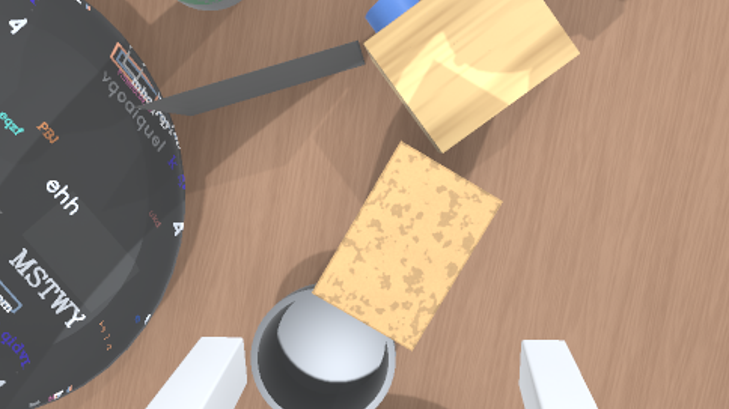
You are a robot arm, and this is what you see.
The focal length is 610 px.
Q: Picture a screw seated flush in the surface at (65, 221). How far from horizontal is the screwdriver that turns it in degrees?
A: approx. 90°
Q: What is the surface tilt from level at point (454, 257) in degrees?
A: approx. 1°
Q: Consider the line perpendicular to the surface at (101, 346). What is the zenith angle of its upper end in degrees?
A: approx. 35°
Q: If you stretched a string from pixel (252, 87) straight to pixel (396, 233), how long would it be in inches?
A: approx. 5.8 inches
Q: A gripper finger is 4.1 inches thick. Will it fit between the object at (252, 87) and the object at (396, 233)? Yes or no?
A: no
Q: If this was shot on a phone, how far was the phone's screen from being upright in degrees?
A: approx. 83°
